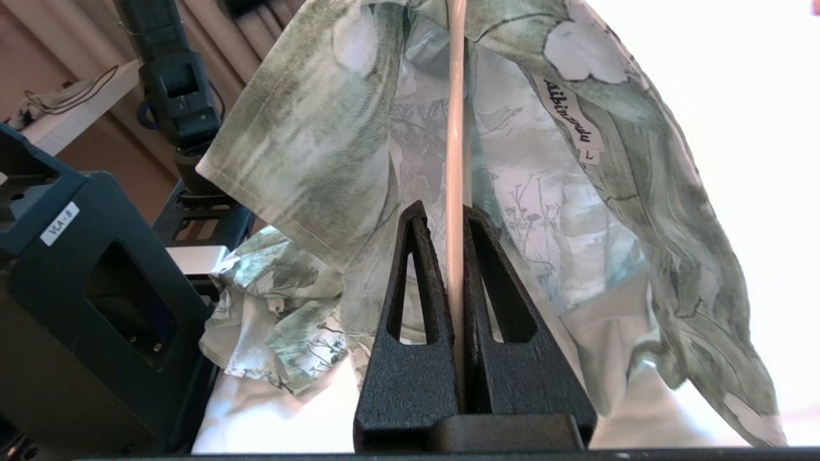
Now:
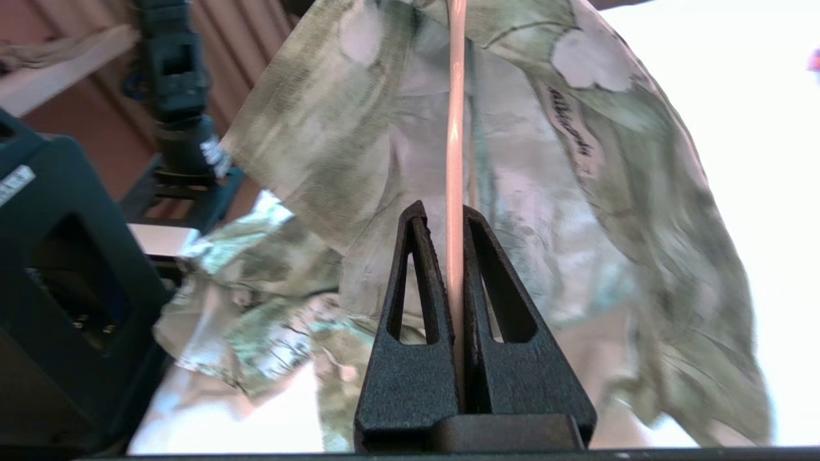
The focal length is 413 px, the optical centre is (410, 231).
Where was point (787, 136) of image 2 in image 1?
[794, 84]
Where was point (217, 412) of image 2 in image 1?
[267, 413]
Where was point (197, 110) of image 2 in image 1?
[211, 134]
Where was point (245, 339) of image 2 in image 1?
[285, 342]
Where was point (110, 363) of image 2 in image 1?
[164, 378]
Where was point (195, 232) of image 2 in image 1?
[225, 248]
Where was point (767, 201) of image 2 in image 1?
[778, 151]
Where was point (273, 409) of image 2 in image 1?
[318, 405]
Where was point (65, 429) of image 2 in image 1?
[132, 442]
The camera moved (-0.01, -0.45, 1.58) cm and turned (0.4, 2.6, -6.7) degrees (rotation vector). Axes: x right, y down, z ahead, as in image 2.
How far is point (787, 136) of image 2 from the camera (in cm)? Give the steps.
In image 1: (794, 84)
Lens distortion: too large to triangulate
Depth by eye ≈ 41.2 cm
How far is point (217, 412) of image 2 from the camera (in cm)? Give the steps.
In image 1: (267, 413)
Lens distortion: small
Corrected for the turn = (267, 413) rotated by (-0.4, -2.6, 6.7) degrees = (224, 400)
Shift in y = 400 - 412 = -12 px
Pixels from centre = 400 - 231 = 169 px
Depth = (focal length · move down - pixels from centre · move ahead) / shift = (413 · (-0.45) - 169 · 1.58) / (-12) = (-185.85 - 267.02) / (-12) = -452.87 / (-12) = 37.7 cm
